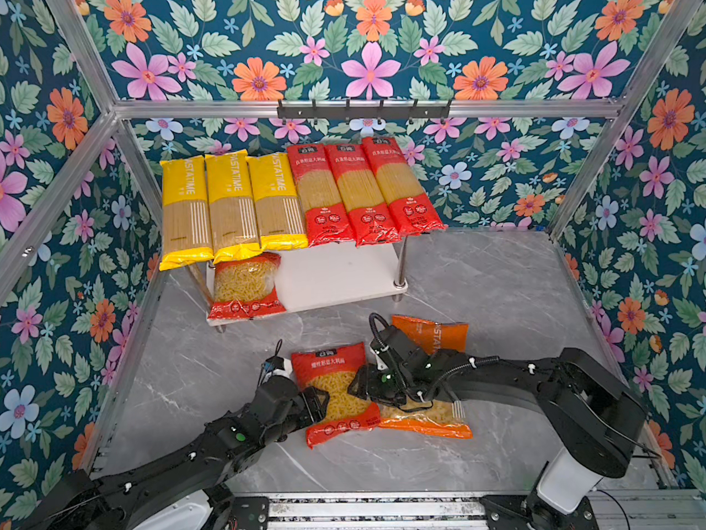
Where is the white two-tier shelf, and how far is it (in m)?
(310, 278), 1.024 m
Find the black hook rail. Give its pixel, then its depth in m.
(313, 112), 0.936 m
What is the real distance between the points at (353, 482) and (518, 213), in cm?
88.6
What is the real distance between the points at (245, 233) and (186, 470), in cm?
37.5
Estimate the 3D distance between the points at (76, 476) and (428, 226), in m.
0.62
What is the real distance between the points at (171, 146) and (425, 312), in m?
0.79
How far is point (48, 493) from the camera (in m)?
0.45
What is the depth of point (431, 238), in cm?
121.3
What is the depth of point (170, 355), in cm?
98.2
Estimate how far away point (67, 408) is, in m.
0.84
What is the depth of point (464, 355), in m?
0.65
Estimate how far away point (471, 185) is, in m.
1.15
